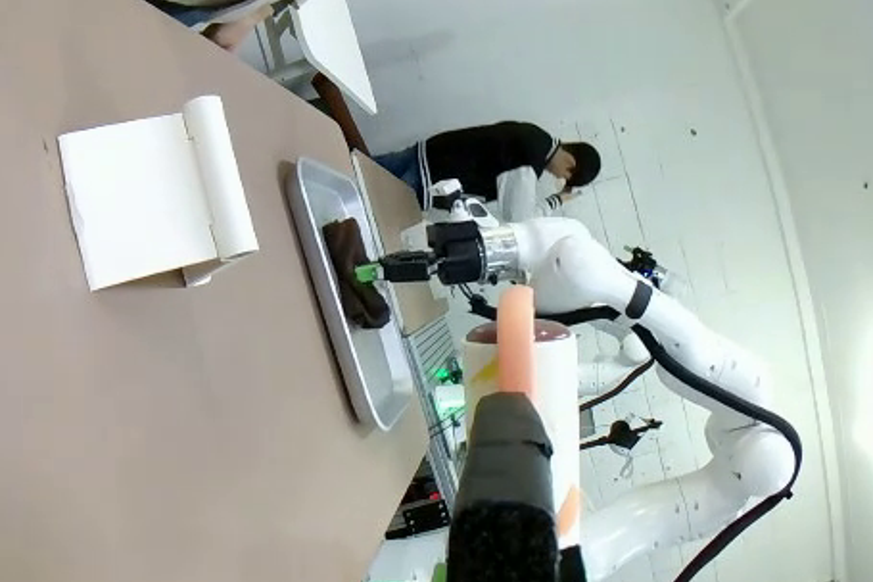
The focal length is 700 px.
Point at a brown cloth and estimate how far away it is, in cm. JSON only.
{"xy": [365, 308], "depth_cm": 94.8}
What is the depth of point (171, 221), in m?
0.404
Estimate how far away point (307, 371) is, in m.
0.728
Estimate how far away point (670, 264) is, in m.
3.770
